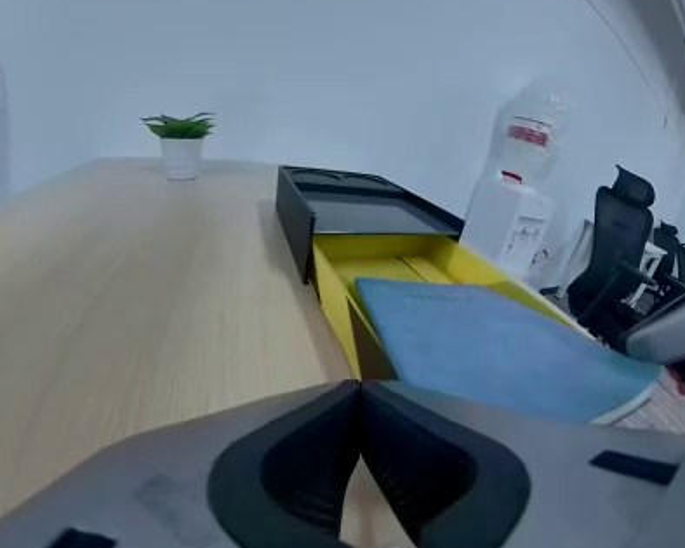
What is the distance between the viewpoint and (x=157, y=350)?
0.172 meters

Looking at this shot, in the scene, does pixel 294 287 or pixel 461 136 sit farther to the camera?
pixel 461 136

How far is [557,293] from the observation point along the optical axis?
1.974 meters

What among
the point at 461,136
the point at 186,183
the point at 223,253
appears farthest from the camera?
the point at 461,136

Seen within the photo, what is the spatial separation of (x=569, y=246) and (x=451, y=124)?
1.630 m

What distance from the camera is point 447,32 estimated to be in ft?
2.411

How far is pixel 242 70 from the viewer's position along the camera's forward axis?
2.226ft

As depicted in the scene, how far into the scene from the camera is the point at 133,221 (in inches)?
13.17

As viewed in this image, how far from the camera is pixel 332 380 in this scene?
183 mm

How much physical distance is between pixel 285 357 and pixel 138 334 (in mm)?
121

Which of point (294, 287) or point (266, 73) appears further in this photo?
point (266, 73)

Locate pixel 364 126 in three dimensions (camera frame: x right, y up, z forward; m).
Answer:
(0.078, 0.550, 0.885)

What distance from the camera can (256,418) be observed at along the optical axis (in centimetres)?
7.3

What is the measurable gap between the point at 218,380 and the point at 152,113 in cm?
94.7

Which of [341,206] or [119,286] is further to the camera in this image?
[341,206]

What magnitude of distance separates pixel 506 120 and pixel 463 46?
39.2 cm

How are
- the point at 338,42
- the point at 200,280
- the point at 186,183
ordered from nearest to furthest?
the point at 200,280, the point at 186,183, the point at 338,42

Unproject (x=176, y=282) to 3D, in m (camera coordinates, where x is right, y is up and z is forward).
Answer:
(-0.167, -0.011, 0.242)

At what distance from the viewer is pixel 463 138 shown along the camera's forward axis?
100.7cm

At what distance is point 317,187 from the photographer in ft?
1.196

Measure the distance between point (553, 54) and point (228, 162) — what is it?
5.429 ft

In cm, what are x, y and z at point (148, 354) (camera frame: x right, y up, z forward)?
(-14.3, -6.1, 16.8)

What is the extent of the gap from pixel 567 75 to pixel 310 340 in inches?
72.75
